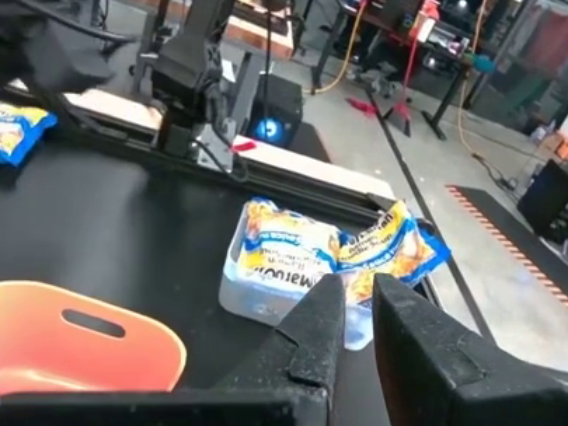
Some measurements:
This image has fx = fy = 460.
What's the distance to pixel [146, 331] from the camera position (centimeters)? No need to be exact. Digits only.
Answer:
33
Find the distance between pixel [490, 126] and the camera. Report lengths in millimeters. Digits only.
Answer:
4748
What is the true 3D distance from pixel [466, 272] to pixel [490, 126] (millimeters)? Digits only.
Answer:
2930
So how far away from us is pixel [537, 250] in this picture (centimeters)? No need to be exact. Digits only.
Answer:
298
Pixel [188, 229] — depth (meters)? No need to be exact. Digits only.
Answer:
0.57
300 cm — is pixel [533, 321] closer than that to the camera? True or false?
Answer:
true
